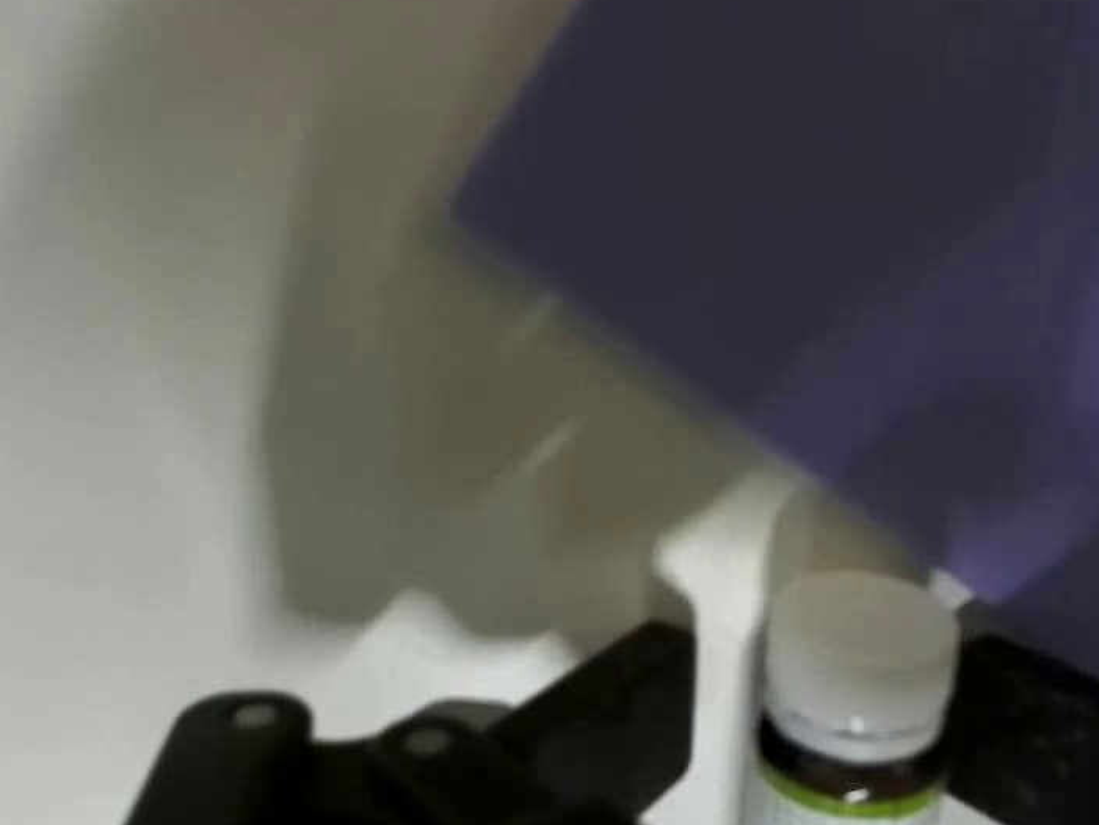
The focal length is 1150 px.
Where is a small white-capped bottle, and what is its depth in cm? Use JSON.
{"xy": [848, 769], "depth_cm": 14.0}
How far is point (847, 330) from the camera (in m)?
0.14
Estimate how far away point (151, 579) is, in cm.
14.9
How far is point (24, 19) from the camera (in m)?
0.12
